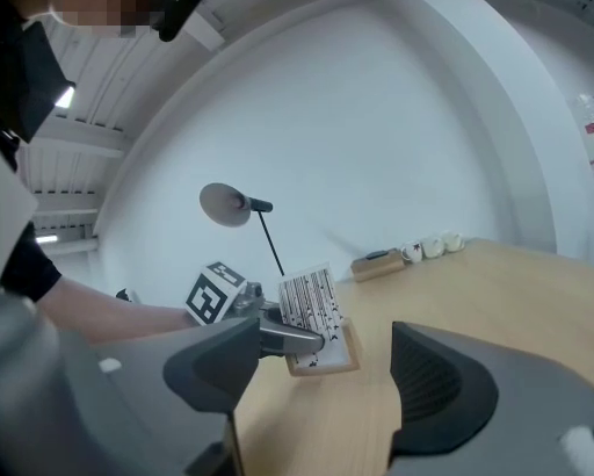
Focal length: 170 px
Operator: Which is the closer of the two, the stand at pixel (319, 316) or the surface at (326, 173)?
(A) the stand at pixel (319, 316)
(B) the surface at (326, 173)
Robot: (A) the stand at pixel (319, 316)
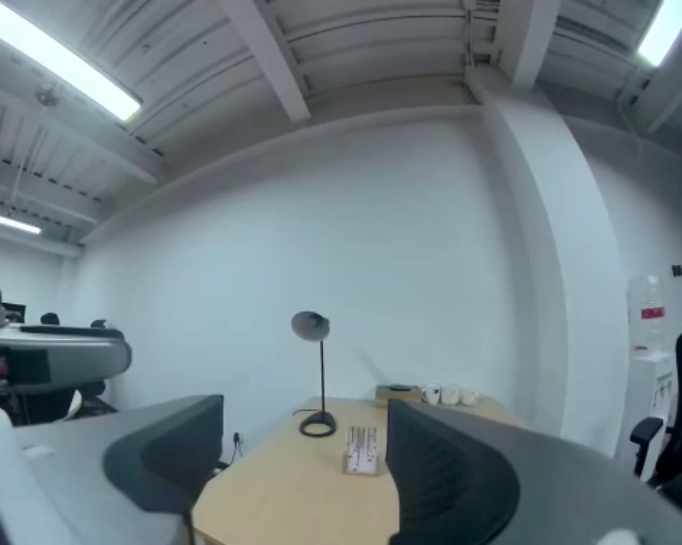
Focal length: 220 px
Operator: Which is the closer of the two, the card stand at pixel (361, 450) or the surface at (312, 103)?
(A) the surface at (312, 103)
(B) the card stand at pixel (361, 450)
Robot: (B) the card stand at pixel (361, 450)
